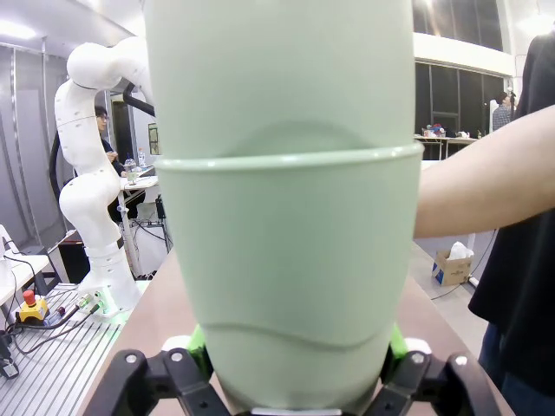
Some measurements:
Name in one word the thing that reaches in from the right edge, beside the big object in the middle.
Arm

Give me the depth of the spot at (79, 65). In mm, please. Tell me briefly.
552 mm from the camera.

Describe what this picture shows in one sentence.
A gripper's camera looks at pale green cups, one seemingly stacked in another, close up in a lab, with a white robot arm on the left and a person's arm on the right.

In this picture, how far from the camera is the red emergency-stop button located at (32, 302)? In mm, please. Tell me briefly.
690 mm or so.

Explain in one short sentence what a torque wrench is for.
It tightens a bolt or nut to a set torque.

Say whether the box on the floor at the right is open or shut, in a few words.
Open, with white tissue sticking out

